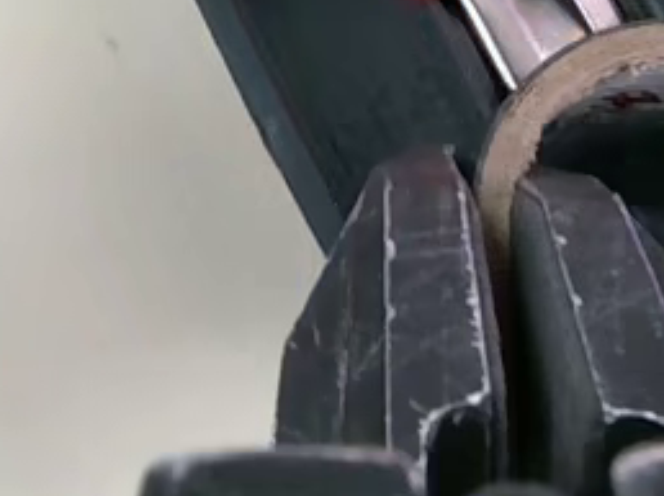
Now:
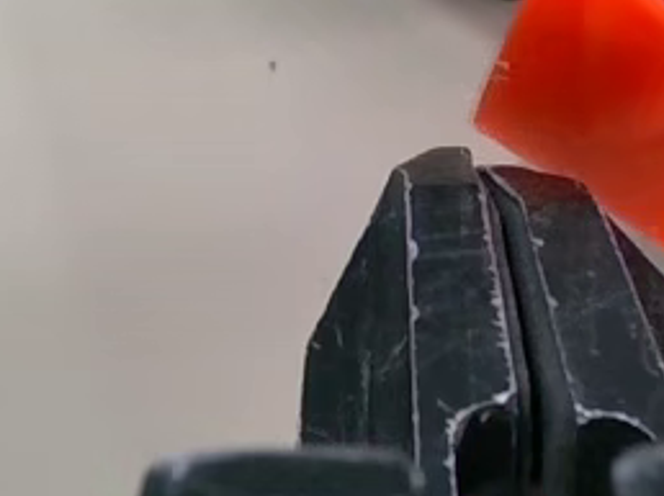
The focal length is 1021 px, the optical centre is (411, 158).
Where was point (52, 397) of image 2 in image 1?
out of view
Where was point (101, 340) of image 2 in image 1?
out of view
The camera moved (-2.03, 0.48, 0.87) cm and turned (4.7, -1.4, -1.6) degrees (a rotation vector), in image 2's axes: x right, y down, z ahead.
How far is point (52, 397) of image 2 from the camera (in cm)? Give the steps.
Match in image 1: out of view, so can't triangulate
Depth ~ 12.5 cm
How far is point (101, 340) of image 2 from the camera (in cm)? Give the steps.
Match in image 1: out of view, so can't triangulate
Depth ~ 12.7 cm
